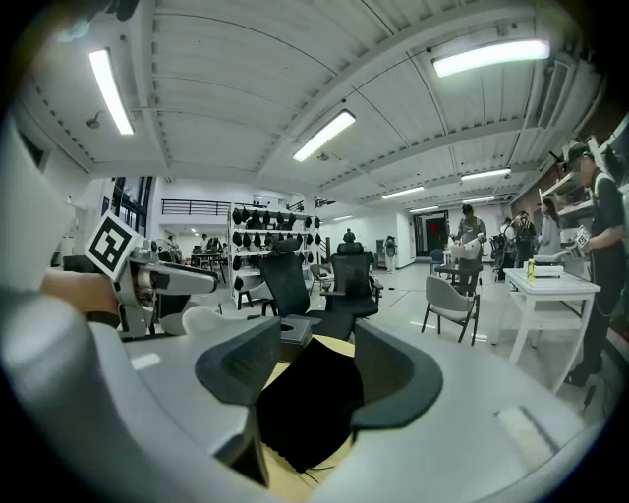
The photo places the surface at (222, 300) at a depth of 2.58 meters.
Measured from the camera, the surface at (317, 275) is 3.22 meters away.
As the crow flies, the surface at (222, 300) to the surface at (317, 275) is 2.06 meters.
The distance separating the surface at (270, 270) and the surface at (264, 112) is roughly 2.07 meters.
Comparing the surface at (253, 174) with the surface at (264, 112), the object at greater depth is the surface at (253, 174).
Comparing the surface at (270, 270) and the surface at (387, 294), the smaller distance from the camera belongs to the surface at (270, 270).
